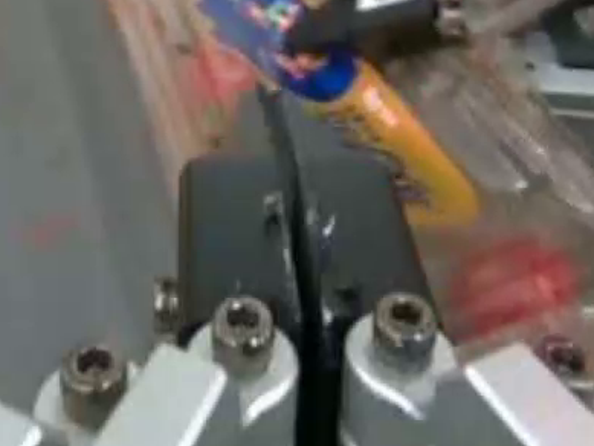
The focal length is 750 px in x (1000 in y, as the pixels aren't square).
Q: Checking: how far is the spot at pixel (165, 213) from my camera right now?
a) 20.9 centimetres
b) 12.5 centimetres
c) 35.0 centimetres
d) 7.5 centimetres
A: a
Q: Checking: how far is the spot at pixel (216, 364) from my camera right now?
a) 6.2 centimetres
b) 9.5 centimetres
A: b
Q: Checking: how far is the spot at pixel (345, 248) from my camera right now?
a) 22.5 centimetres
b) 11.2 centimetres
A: b
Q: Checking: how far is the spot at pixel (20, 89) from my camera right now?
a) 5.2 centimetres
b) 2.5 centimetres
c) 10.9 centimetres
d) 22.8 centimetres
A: d
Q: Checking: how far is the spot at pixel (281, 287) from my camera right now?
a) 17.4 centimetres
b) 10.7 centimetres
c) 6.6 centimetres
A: b
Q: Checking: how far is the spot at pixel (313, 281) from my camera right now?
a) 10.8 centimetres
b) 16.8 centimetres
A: a
